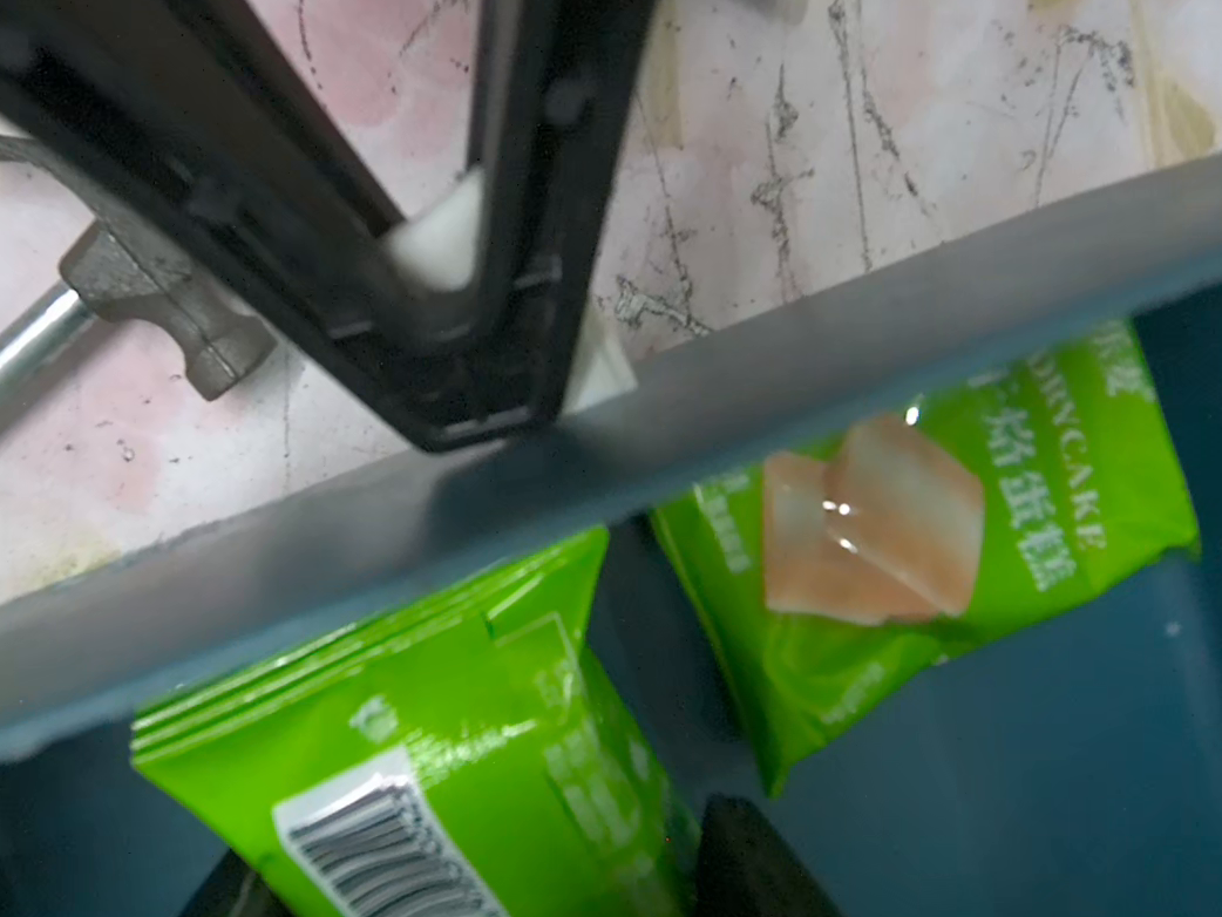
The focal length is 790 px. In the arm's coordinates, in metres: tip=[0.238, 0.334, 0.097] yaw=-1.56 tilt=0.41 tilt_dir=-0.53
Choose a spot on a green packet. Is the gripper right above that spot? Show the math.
Green packet: pixel (454, 843)
Spot straight below the gripper: (500, 852)
Error right in the image ≈ -0.008 m
Error up in the image ≈ 0.013 m
Image right, in the arm's axes = (cos(yaw), sin(yaw)) = (cos(-1.56), sin(-1.56)) = (0.011, -1.000)
Image up, in the arm's axes = (-sin(yaw), cos(yaw)) = (1.000, 0.011)
Move = error right * image right + error up * image up = -0.008 * (0.011, -1.000) + 0.013 * (1.000, 0.011) = (0.013, 0.008) m
Goal = tip + move = (0.238, 0.334) + (0.013, 0.008) = (0.251, 0.342) m
Length of the move = sqrt(0.013^2 + 0.008^2) = 0.015 m
Lined up (within 0.02 m)? 0.015 < 0.02, so yes
